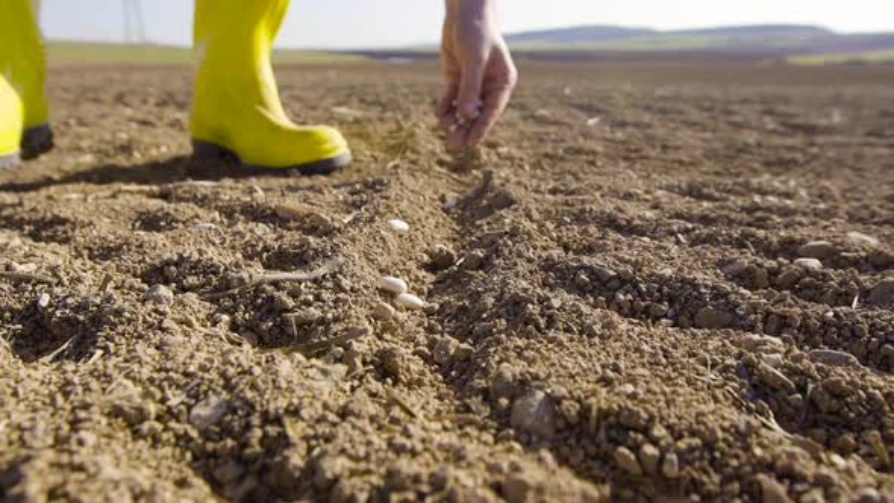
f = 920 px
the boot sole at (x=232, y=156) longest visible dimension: 0.27 metres
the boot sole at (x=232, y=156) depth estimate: 1.61 metres
